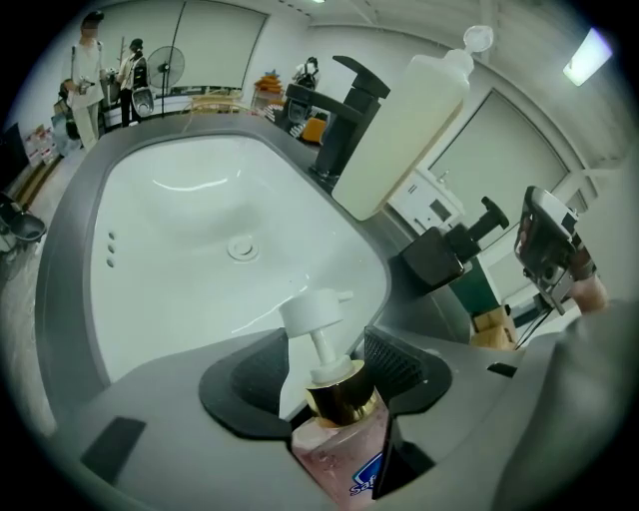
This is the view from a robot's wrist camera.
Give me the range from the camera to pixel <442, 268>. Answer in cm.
About 17.3 centimeters.
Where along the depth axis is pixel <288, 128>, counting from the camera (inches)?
About 89.1 inches.
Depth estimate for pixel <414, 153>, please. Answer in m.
0.130 meters, roughly.
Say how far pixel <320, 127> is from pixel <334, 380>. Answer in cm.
It comes to 306.0 centimeters.
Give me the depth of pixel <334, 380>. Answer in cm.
Close to 8.4 centimeters.
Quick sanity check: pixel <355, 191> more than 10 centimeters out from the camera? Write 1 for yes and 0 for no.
1
